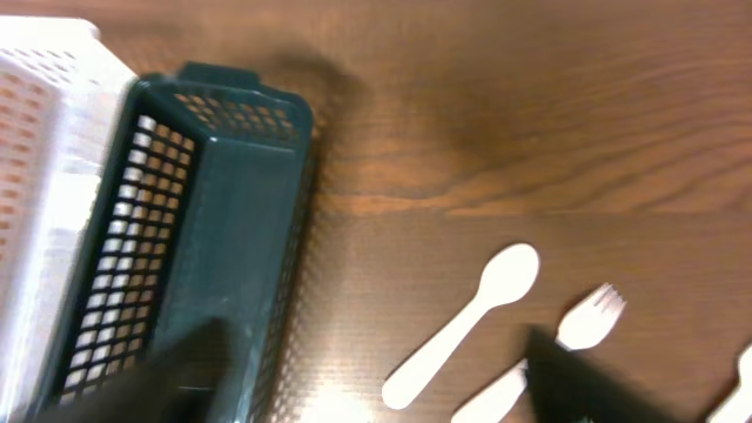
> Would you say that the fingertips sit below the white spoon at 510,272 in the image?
Yes
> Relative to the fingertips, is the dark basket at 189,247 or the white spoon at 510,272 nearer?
The white spoon
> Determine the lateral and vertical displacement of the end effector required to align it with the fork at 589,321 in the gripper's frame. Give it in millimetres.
Right 156 millimeters, then down 116 millimeters
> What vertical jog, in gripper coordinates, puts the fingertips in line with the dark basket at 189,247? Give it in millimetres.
Down 88 millimeters
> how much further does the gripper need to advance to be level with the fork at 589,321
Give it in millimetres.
145 millimeters
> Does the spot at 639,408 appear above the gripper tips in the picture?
No
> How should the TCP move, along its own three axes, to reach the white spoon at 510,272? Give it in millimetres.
Right 105 millimeters, then down 93 millimeters, then forward 174 millimeters
